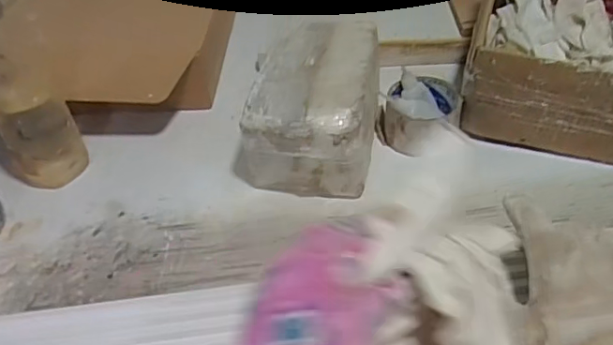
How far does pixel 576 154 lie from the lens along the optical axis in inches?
23.79

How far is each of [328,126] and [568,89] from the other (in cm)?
24.6

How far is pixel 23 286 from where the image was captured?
0.533m

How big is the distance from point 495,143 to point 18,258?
0.539 meters

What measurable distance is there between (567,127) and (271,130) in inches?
12.57

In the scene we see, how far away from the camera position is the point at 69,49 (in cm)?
63.9

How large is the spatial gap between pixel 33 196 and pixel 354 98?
0.384m

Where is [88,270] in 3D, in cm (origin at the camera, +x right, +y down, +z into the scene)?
(-21.8, 9.8, 54.2)

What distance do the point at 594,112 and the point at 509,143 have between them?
0.323ft

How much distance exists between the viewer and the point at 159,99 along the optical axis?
2.070 feet

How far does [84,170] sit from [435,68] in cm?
48.0

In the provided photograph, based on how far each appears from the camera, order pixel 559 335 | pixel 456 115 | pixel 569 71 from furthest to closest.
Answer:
pixel 456 115, pixel 569 71, pixel 559 335

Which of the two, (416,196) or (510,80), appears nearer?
(416,196)

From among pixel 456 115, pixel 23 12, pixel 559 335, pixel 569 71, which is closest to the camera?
pixel 559 335

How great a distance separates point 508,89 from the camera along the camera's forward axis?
1.875ft

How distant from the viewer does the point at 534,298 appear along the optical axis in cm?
35.7

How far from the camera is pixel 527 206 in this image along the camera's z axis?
1.298 ft

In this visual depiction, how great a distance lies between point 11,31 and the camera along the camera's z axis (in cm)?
66.1

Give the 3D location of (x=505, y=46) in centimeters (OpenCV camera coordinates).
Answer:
(24.2, -15.3, 65.7)

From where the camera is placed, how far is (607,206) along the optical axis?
0.559m

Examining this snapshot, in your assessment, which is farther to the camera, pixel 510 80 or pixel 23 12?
pixel 23 12

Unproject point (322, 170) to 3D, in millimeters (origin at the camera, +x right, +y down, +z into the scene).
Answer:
(17, -2, 562)

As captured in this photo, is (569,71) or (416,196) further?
(569,71)
